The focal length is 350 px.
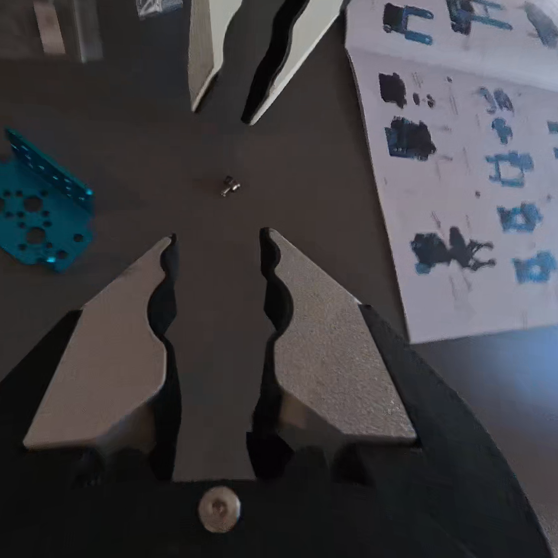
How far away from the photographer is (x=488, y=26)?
0.32 meters

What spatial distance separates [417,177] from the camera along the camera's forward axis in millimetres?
261

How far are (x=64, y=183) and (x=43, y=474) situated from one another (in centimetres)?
12.3

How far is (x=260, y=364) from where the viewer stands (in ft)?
0.58

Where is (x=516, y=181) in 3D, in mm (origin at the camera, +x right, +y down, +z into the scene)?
(186, -80, 312)

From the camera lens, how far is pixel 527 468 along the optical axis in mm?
248

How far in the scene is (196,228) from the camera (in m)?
0.18

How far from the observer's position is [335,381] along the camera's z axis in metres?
0.08

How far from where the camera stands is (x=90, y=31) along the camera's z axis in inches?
6.71

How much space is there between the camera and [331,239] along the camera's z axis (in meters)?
0.22

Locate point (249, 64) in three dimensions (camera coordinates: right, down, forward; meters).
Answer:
(-0.020, -0.136, 0.215)

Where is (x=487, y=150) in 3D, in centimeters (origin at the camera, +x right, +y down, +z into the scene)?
(16.1, -10.3, 30.3)

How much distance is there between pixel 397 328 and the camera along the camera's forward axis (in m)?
0.22

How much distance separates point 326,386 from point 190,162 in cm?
14.8
